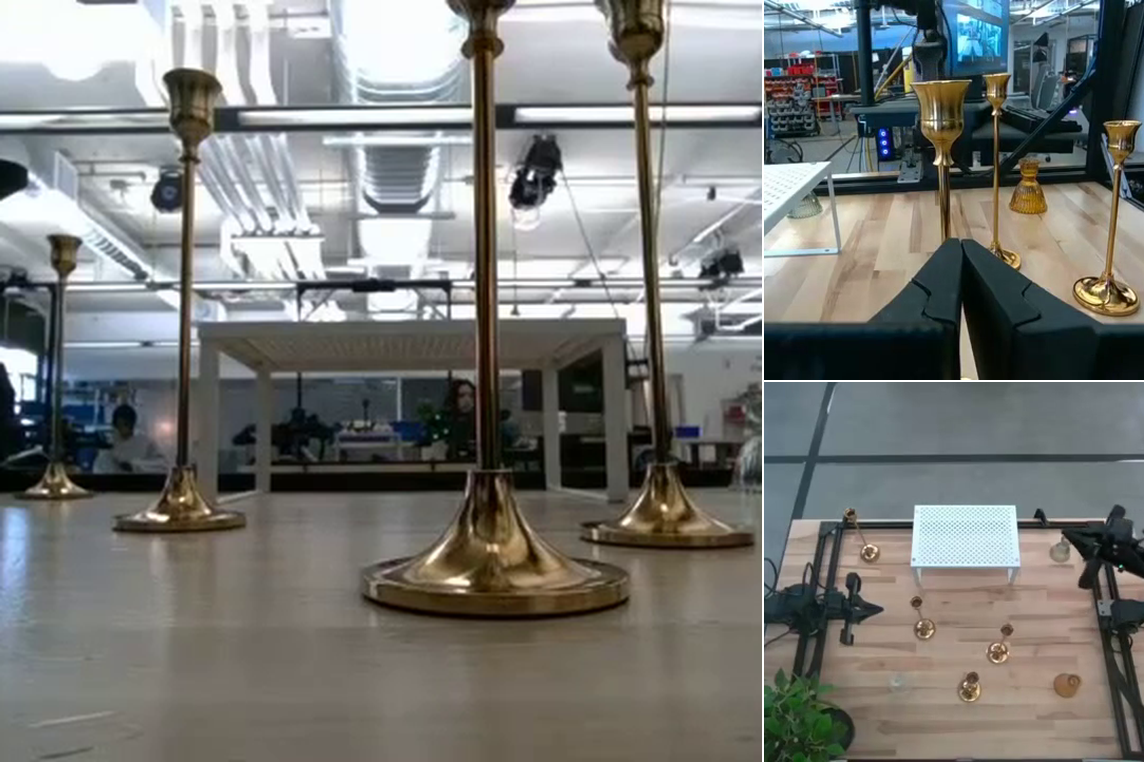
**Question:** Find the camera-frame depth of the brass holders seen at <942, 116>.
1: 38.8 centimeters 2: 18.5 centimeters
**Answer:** 2

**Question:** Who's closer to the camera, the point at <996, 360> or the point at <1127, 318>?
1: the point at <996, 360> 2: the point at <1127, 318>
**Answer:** 1

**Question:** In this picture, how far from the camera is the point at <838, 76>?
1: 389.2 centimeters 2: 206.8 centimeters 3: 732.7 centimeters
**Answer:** 1

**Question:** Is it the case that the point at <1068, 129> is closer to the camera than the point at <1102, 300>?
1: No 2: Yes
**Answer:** 1

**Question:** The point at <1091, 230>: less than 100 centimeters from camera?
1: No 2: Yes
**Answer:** 2

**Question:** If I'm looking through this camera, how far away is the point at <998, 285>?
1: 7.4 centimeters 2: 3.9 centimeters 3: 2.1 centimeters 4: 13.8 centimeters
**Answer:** 1

